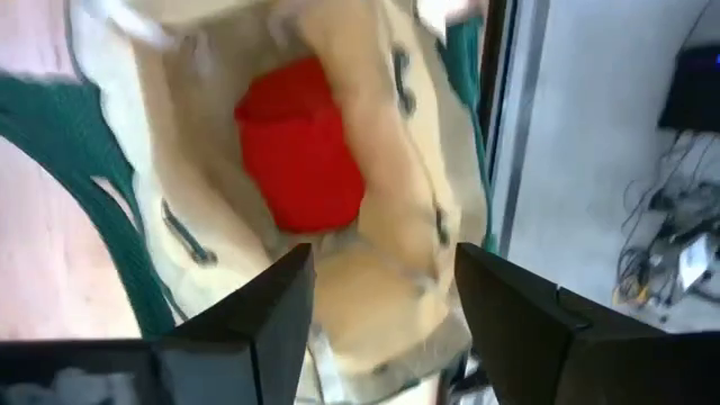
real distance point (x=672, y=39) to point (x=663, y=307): 1.72 metres
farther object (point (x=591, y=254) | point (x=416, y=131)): Point (x=591, y=254)
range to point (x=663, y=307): 2.47 metres
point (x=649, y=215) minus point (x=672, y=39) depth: 0.38 metres
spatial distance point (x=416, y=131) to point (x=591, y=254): 2.46 metres
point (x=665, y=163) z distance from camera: 2.24 metres
